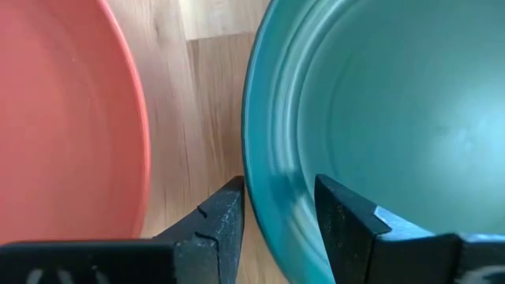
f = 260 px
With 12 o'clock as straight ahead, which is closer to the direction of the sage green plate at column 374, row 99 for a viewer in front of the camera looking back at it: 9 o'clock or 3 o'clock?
9 o'clock.

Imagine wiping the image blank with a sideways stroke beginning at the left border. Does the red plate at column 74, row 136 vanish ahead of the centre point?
Yes.

